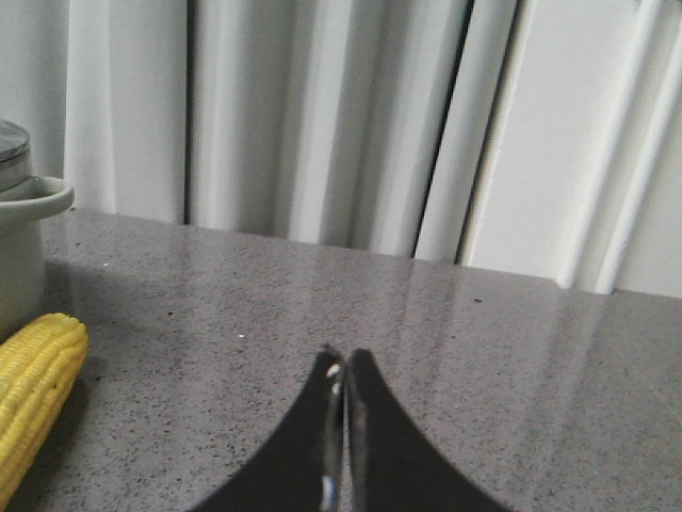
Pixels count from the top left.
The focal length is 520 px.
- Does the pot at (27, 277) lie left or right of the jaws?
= left
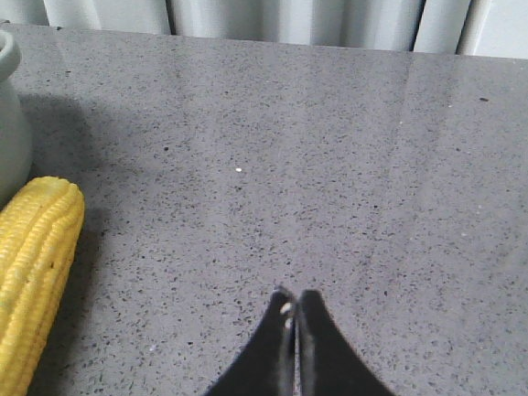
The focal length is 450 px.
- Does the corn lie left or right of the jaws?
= left
